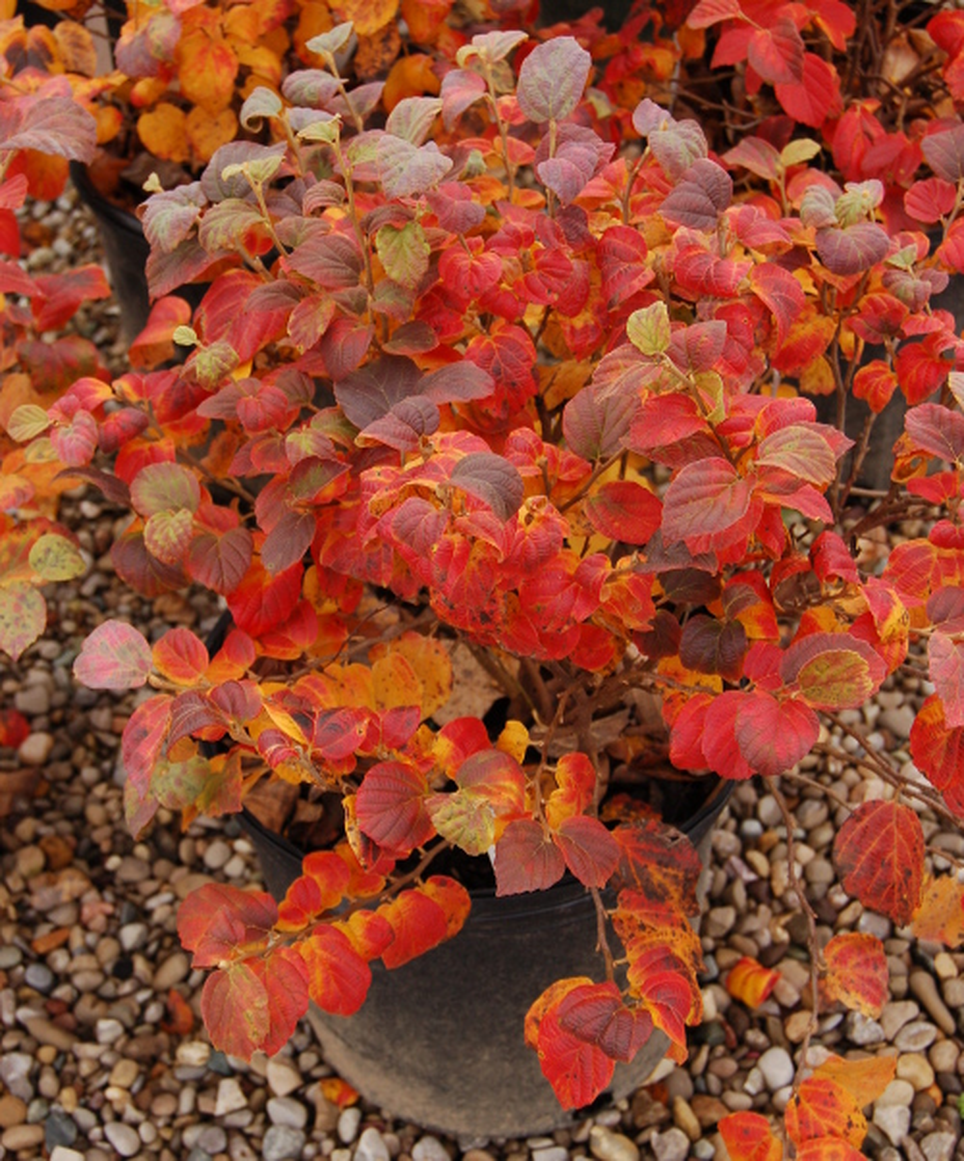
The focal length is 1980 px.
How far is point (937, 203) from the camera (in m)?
1.055
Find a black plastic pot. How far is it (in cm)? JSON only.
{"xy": [473, 1007], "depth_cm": 108.9}
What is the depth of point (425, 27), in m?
1.264
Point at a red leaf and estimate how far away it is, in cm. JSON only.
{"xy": [882, 859], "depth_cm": 92.6}
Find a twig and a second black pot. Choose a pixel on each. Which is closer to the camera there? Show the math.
Twig: at (808, 932), depth ≈ 104.0 cm
Second black pot: at (124, 255), depth ≈ 148.2 cm
Comparison: 104.0 < 148.2
Closer to the camera: twig
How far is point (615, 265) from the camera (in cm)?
95.7
